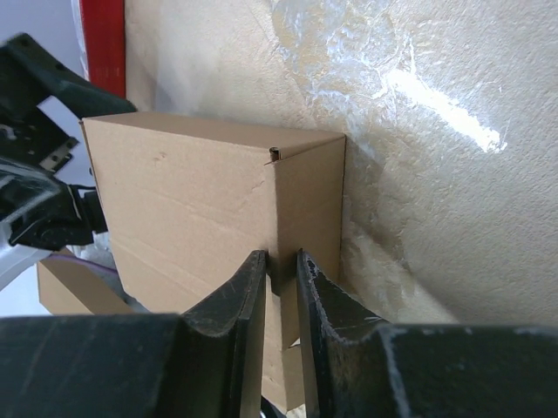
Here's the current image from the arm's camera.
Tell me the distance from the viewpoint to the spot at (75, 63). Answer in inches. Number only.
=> 24.0
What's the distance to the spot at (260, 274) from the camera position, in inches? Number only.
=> 4.4
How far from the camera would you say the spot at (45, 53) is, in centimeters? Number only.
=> 29.6
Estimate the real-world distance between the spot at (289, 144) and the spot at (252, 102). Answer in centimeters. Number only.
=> 9.3
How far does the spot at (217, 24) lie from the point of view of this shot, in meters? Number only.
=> 0.224
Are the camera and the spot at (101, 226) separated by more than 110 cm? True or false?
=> false
